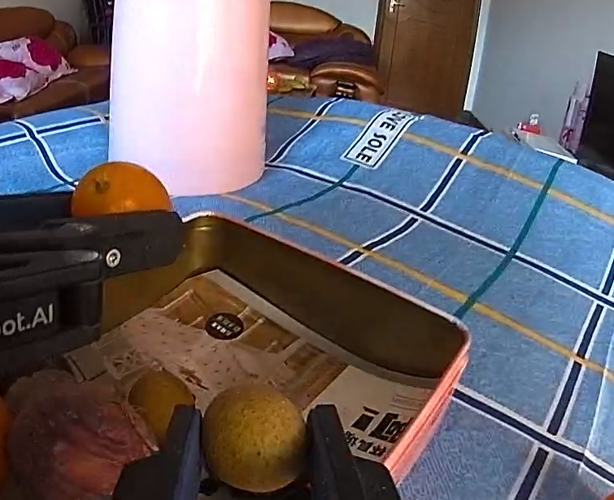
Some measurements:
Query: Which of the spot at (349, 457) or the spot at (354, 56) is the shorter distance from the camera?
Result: The spot at (349, 457)
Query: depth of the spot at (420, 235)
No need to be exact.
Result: 36 centimetres
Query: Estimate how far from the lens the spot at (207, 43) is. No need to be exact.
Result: 34 centimetres
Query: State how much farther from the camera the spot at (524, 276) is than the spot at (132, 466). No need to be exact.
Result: 24 centimetres
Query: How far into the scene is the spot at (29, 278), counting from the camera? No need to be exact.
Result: 8 centimetres
